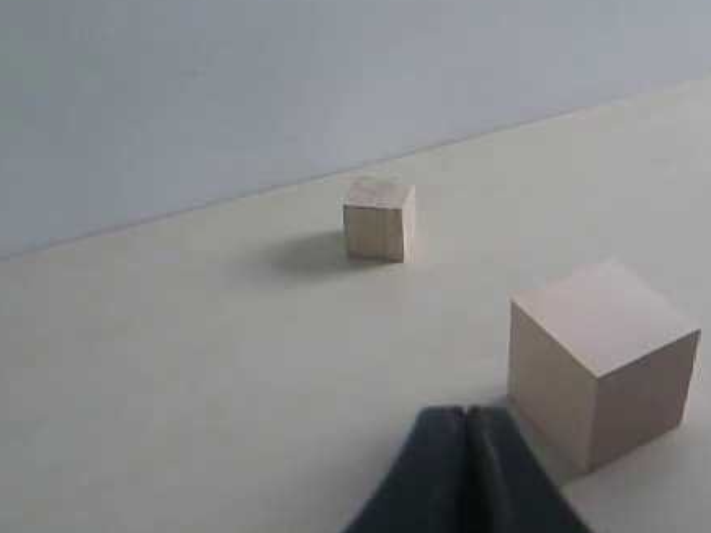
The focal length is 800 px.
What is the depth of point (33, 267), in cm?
65.4
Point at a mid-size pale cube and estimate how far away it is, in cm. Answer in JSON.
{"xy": [603, 353], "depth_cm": 44.5}
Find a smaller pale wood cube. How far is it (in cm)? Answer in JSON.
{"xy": [378, 206], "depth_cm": 63.2}
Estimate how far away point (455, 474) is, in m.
0.10
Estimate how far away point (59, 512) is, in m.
0.46
